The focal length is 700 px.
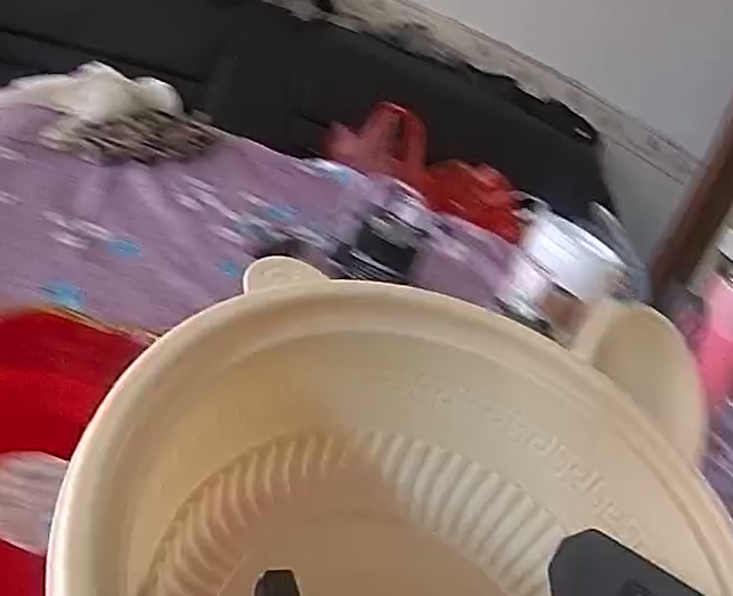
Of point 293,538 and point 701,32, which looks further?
point 701,32

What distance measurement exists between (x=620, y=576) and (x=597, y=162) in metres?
1.813

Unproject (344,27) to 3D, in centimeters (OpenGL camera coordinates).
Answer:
(-2.5, 67.5, -167.1)

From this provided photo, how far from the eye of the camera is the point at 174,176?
0.613 m

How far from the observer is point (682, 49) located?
6.062 feet

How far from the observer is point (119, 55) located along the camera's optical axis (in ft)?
4.702

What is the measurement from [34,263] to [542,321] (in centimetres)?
34.6

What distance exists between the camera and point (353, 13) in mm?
1728

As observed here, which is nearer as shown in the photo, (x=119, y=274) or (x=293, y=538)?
(x=293, y=538)

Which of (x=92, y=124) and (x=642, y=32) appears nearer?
(x=92, y=124)

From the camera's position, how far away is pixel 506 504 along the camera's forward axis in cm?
16.5

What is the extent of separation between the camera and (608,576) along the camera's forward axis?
135 millimetres

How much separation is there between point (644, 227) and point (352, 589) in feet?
6.959

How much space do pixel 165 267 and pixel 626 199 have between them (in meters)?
1.831

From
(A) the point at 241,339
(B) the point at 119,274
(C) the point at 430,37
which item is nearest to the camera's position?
(A) the point at 241,339

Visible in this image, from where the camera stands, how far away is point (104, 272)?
1.367ft

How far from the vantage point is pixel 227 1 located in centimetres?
151.8

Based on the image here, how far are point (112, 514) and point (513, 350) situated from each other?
0.106 meters

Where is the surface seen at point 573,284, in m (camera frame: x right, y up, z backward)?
(0.179, 0.016, -0.586)

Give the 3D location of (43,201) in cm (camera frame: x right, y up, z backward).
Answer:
(-22.8, 7.6, -46.7)

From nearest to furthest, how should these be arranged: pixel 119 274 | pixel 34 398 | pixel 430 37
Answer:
1. pixel 34 398
2. pixel 119 274
3. pixel 430 37

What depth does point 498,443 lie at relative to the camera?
0.167 meters

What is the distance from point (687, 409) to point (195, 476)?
0.461 metres
